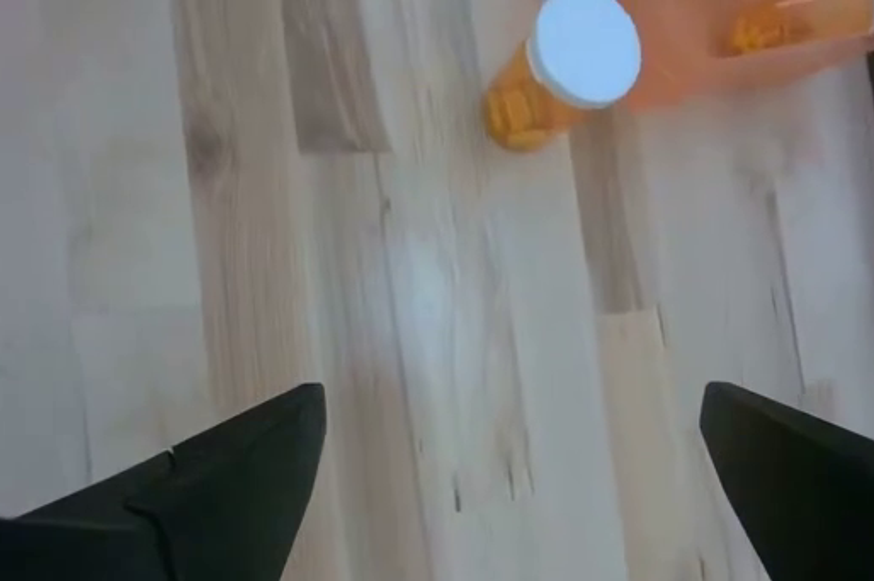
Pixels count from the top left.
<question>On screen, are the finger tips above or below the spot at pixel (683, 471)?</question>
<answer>above</answer>
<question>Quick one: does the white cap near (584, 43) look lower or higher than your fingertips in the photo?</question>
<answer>higher</answer>
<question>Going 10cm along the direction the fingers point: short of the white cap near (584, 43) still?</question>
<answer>yes</answer>
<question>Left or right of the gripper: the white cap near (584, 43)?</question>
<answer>right</answer>
